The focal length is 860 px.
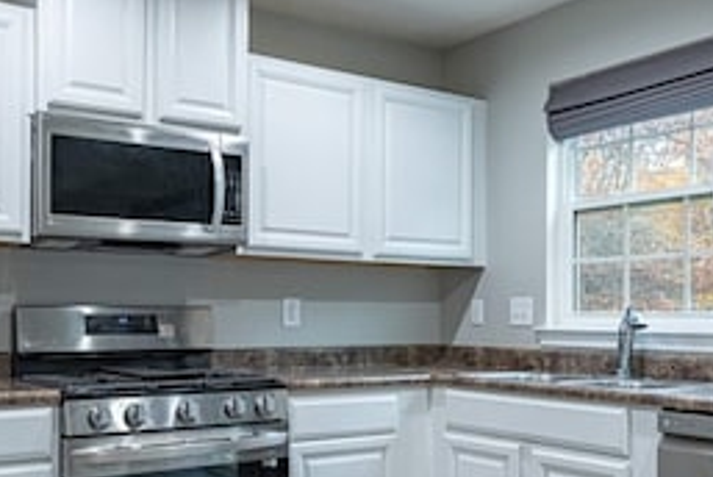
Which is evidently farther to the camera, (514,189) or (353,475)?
(514,189)

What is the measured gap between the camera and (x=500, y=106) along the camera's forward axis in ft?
12.9

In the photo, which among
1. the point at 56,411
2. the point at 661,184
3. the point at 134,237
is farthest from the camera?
the point at 661,184

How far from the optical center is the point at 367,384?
3.07m

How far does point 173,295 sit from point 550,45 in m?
1.88

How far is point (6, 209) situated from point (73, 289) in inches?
18.3

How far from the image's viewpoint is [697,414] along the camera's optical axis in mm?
2354

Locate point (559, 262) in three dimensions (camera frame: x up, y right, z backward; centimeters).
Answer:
(-11, 84, -366)

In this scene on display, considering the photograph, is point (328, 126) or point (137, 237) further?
point (328, 126)

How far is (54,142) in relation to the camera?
8.85 feet

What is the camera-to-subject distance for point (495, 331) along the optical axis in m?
3.86

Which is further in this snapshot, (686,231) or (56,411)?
(686,231)

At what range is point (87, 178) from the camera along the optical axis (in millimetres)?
2752

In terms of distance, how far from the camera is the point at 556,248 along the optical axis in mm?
3665

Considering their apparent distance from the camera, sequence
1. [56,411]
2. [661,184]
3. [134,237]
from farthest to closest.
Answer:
1. [661,184]
2. [134,237]
3. [56,411]

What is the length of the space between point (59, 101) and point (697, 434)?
2.14 metres

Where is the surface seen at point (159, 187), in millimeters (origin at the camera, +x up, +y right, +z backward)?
(168, -671, -2885)

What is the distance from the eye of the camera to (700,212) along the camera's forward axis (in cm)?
326

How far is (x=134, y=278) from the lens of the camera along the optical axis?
3183 millimetres

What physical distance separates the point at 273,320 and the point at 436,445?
0.87 metres

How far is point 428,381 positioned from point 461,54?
1.71 meters

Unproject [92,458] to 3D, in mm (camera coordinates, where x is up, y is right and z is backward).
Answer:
(-636, -760, -2373)

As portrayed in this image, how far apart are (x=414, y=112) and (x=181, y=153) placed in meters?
1.18
